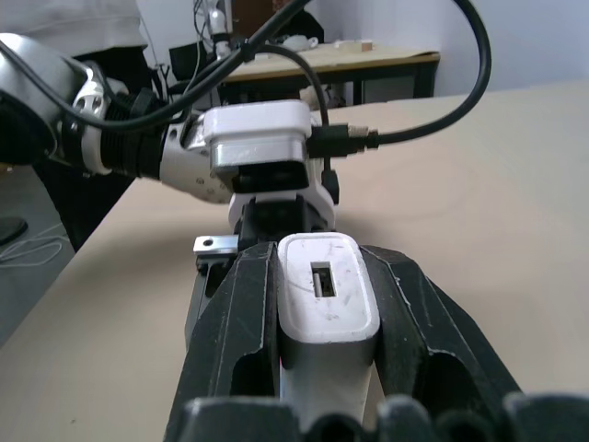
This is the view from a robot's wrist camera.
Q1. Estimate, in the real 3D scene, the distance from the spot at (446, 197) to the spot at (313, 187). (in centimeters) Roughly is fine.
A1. 20

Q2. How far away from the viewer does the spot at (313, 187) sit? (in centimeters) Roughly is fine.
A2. 21

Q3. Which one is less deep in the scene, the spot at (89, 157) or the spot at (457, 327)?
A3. spot at (457, 327)

